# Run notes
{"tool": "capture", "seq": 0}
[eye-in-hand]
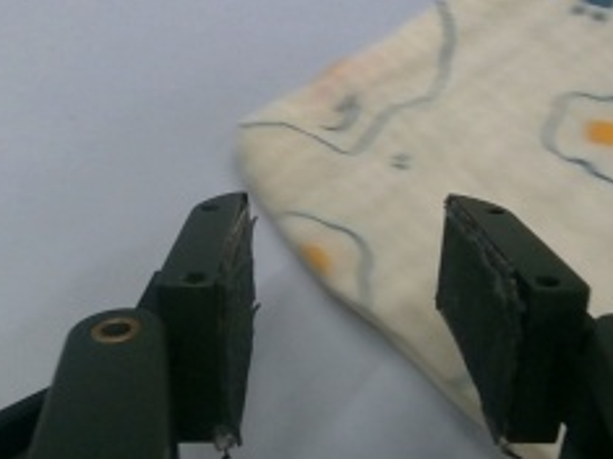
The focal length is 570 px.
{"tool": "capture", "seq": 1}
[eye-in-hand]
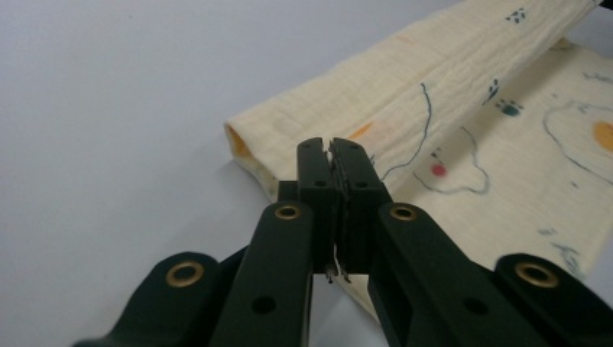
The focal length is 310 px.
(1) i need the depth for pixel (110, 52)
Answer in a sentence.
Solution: Pixel (110, 52) has a depth from the camera of 8.6 in.
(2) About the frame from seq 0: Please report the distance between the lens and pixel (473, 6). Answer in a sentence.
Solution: The z-distance from the camera to pixel (473, 6) is 6.7 in.
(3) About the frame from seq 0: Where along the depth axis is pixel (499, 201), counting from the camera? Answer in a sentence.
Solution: From where the picture was taken, pixel (499, 201) is about 5.0 in away.
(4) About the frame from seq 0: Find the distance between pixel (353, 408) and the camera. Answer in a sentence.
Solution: The distance between the lens and pixel (353, 408) is 4.4 in.
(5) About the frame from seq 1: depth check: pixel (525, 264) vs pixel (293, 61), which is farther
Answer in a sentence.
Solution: Of pixel (525, 264) and pixel (293, 61), the camera is farther from pixel (293, 61).
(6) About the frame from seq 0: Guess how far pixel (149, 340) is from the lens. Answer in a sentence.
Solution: The camera depth at pixel (149, 340) is 2.8 in.
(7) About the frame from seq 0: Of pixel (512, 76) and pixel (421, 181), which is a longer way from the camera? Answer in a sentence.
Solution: Comparing how far pixel (512, 76) and pixel (421, 181) are from the camera, the farther is pixel (512, 76).
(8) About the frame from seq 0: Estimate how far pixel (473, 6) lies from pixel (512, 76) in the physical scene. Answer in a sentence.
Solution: The 3D distance between pixel (512, 76) and pixel (473, 6) comes to 1.1 in.
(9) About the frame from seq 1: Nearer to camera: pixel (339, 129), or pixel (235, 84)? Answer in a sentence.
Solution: Out of pixel (339, 129) and pixel (235, 84), closest to the camera is pixel (339, 129).
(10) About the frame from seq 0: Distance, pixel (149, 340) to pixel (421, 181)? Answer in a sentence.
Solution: The 3D distance between pixel (149, 340) and pixel (421, 181) comes to 3.2 in.
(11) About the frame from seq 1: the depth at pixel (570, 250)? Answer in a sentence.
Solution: The depth of pixel (570, 250) is 6.0 in.
